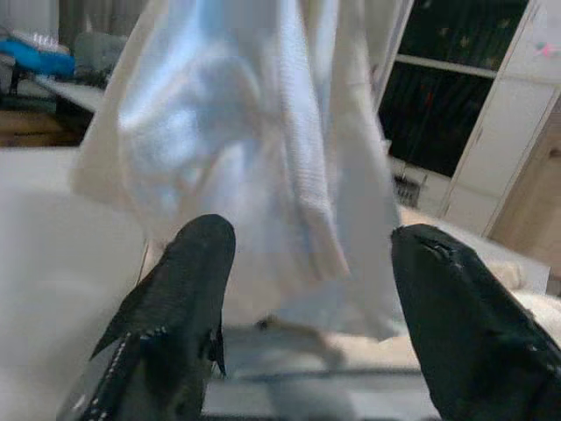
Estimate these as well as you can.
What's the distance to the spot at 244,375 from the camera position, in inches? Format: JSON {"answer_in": 9.7}
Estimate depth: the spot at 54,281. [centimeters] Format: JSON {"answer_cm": 29.9}
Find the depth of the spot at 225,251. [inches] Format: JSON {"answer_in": 3.4}
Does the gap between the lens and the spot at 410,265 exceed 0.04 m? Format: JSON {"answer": true}
